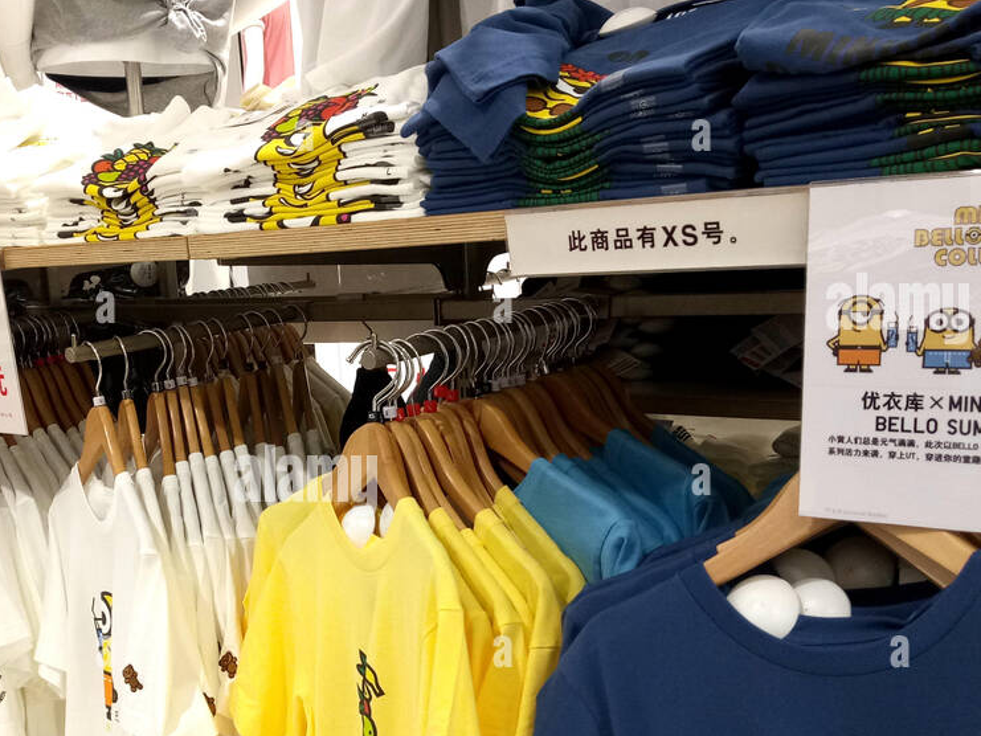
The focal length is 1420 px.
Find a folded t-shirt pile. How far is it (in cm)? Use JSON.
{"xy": [583, 103], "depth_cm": 129.6}
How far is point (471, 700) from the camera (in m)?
1.41
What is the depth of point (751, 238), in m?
1.25
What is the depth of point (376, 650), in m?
1.47
